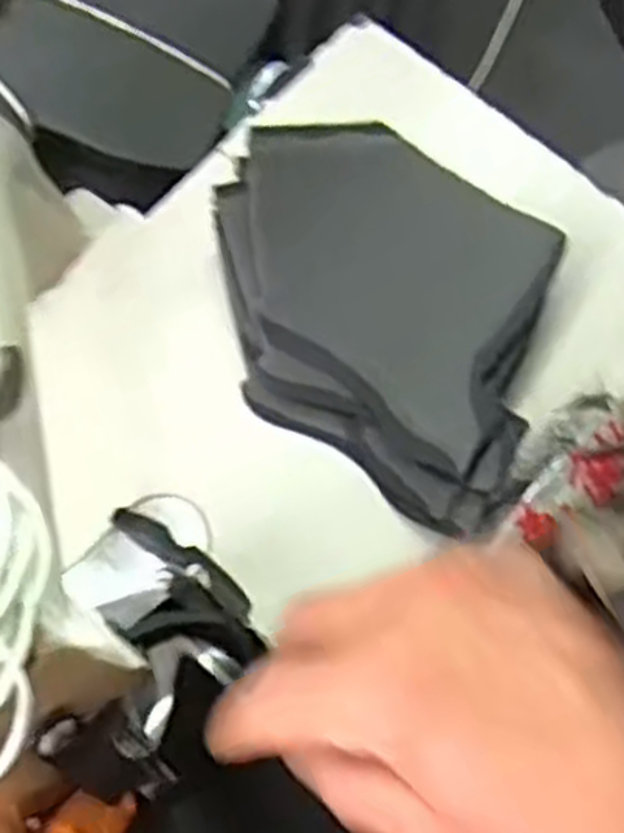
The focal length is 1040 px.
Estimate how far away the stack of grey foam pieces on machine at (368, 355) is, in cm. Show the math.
Opposite edges: (393, 130), (396, 511)
Real size ≈ 14.4 cm
Size in pixels = √((396 - 393)² + (511 - 130)²) = 381 px
Distance = focal length · real size / size in pixels = 1040 · 14.4 / 381 = 39.3 cm
